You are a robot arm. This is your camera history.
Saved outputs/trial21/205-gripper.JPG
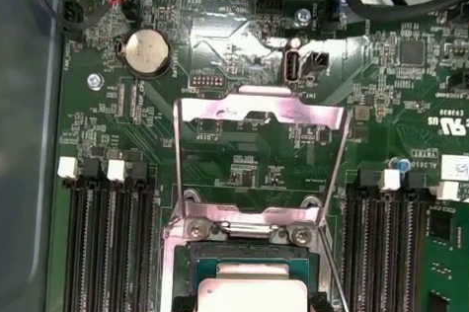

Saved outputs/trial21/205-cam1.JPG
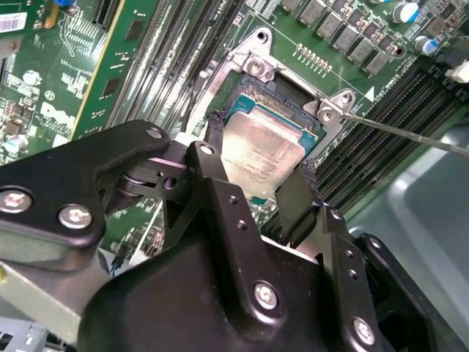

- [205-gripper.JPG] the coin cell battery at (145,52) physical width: 2 centimeters
